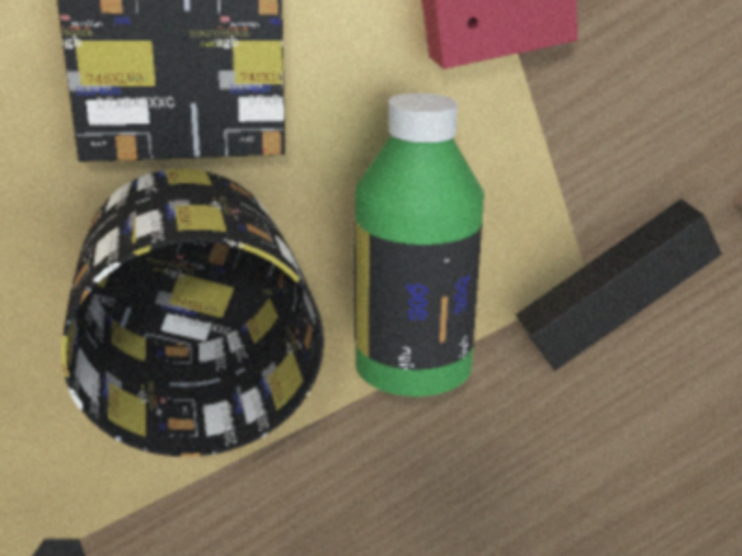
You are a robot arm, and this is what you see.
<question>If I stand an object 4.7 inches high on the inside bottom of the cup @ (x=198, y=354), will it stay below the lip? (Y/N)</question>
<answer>N</answer>
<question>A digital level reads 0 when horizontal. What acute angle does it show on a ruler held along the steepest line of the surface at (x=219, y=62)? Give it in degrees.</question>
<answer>0 deg</answer>
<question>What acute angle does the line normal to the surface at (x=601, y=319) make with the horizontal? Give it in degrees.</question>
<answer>90 deg</answer>
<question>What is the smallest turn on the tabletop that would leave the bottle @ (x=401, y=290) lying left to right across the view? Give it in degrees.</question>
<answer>89 deg</answer>
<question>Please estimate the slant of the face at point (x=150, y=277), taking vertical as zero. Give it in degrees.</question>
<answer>90 deg</answer>
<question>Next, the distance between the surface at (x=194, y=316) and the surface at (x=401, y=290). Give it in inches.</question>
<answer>4.2 inches</answer>
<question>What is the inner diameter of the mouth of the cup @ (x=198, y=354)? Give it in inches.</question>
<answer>3.8 inches</answer>
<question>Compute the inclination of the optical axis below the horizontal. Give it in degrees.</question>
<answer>60 deg</answer>
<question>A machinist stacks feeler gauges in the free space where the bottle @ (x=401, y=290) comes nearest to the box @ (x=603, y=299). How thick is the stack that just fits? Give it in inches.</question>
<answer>1.4 inches</answer>
